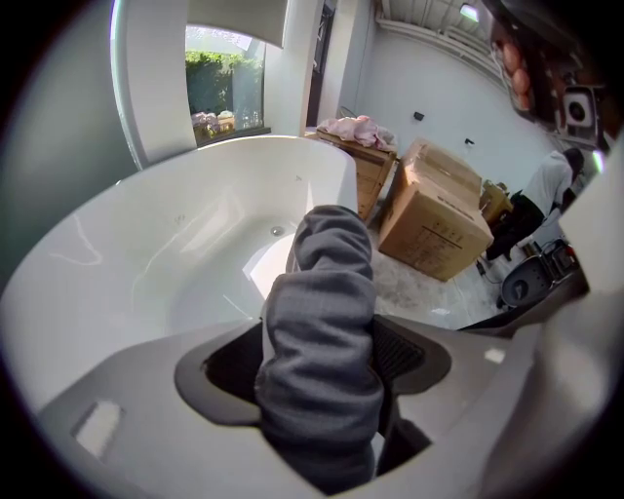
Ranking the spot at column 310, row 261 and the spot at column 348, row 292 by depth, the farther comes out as the spot at column 310, row 261.
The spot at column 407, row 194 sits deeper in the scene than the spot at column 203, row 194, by 14.8 centimeters.
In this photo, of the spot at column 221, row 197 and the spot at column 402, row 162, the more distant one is the spot at column 402, row 162.
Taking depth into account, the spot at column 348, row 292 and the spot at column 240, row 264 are 60.1 centimeters apart.
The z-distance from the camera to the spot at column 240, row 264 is 59.9 centimeters.
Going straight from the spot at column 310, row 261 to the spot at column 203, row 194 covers 61.6 centimeters.
